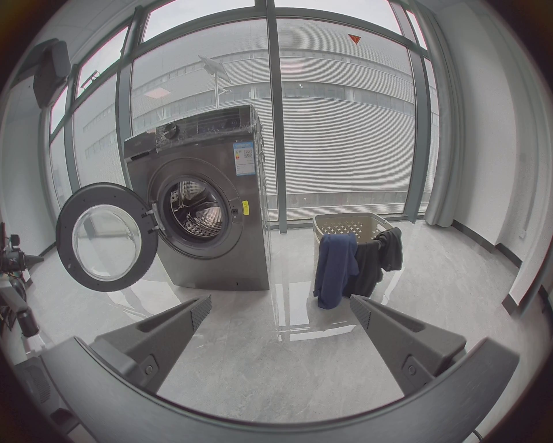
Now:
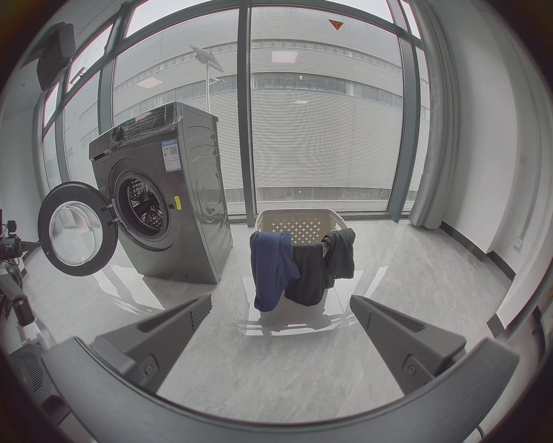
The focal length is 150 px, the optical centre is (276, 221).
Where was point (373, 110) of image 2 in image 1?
[390, 120]
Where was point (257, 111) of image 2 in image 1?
[288, 120]
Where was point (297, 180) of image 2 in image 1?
[325, 186]
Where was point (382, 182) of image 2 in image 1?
[396, 186]
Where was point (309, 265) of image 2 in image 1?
[368, 261]
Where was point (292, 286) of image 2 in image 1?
[350, 283]
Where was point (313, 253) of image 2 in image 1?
[371, 250]
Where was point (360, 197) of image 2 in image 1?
[380, 201]
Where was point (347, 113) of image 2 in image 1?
[368, 123]
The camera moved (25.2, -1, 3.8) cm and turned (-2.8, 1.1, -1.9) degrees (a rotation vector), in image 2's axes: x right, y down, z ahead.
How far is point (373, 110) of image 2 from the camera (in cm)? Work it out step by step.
Match in image 1: (390, 120)
Lens distortion: too large to triangulate
Depth ~ 99.5 cm
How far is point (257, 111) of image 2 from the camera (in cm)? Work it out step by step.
Match in image 1: (288, 120)
Lens distortion: too large to triangulate
Depth ~ 100.8 cm
